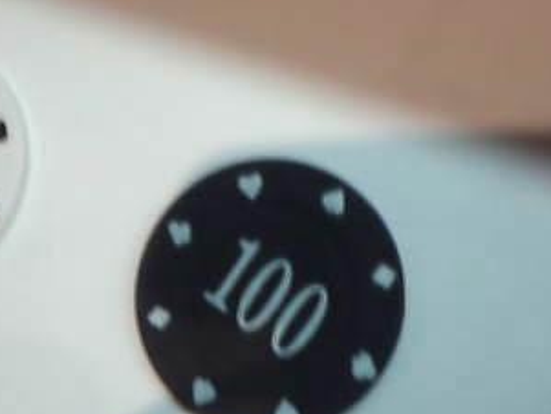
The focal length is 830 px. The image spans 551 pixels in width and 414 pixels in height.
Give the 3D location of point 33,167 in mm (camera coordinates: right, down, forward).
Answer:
(-38, -6, 129)

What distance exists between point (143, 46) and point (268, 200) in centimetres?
3.2

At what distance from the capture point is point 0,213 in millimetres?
128

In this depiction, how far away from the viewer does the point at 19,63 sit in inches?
5.22

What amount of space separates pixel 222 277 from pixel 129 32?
41 millimetres

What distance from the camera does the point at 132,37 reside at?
0.129 meters

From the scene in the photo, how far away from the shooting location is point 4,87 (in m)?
0.131

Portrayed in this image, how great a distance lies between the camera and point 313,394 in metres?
0.114

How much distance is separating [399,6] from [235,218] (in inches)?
1.50

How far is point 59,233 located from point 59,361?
0.77 inches

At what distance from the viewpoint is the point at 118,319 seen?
123 mm

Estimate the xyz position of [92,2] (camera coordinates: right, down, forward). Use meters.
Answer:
(-0.029, -0.032, 0.132)

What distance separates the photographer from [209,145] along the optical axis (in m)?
0.124

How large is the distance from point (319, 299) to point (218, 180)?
23 millimetres

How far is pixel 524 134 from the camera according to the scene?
0.377ft

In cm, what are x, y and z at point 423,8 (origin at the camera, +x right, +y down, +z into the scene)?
(2.1, -2.8, 12.1)

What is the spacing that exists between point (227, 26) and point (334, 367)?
0.173ft

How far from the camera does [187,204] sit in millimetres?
122
